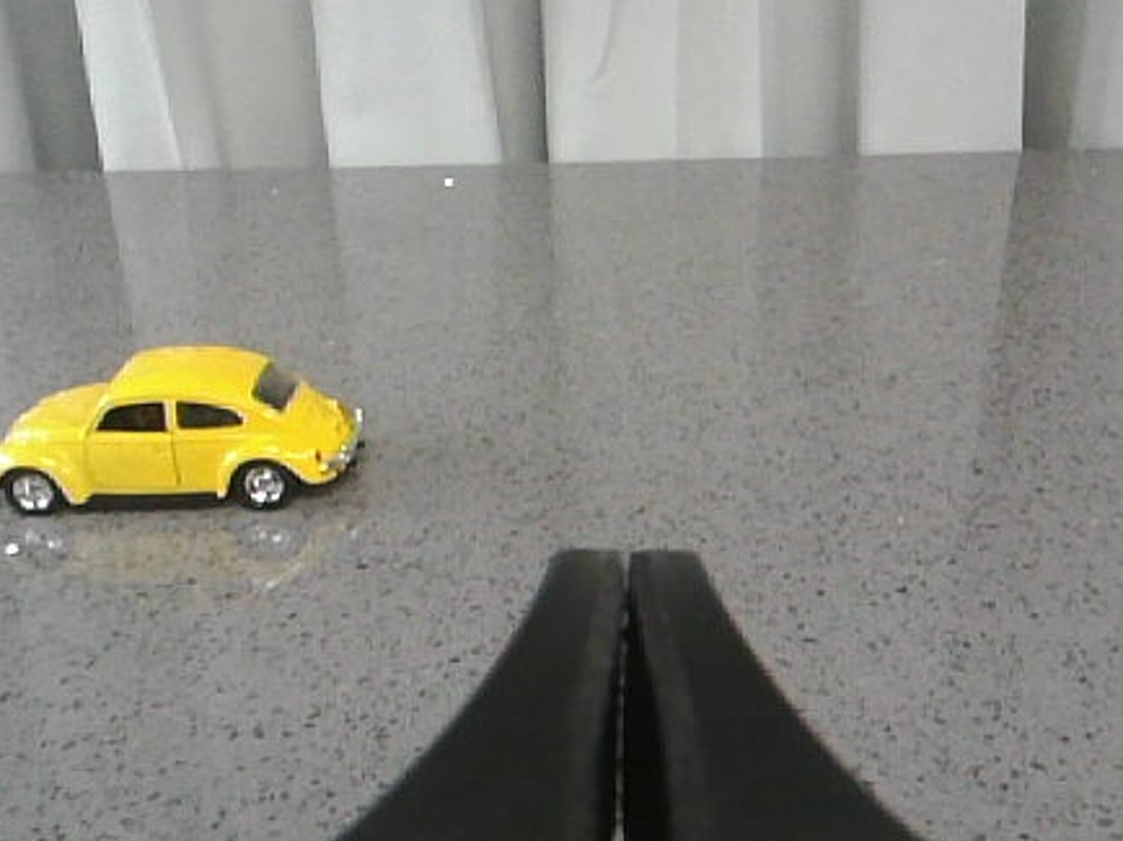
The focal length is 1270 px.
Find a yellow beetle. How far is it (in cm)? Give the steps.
Pixel: (221, 423)
Edge pixels: (167, 347), (172, 492)
Size in pixels = √((172 - 167)² + (492 - 347)²) = 145 px
Real size ≈ 4.6 cm
Depth = focal length × real size / size in pixels = 1270 × 4.6 / 145 = 40.3 cm
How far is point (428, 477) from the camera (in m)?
0.408
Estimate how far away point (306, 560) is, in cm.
36.4
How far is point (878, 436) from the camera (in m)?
0.426
